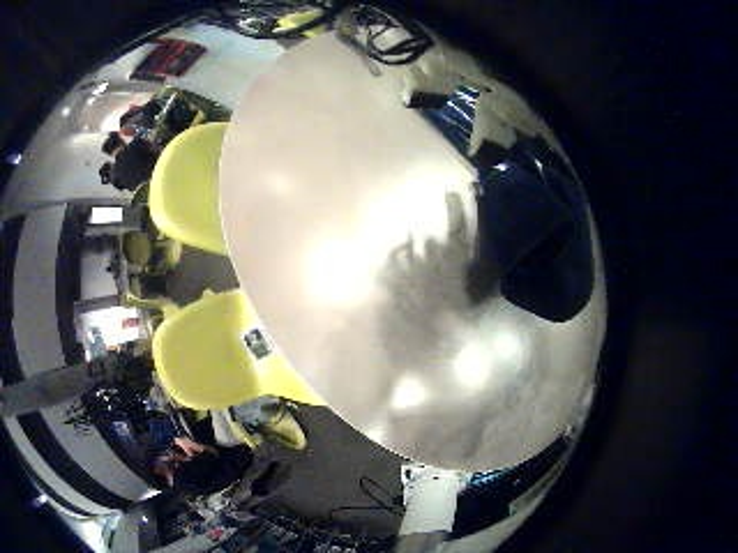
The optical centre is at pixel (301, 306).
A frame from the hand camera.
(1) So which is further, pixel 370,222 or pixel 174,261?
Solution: Pixel 174,261
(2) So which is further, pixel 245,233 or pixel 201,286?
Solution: Pixel 201,286
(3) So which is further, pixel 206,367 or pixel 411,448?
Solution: Pixel 206,367
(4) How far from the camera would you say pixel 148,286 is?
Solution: Around 240.9 cm
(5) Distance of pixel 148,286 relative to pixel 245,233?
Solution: Around 338.9 cm
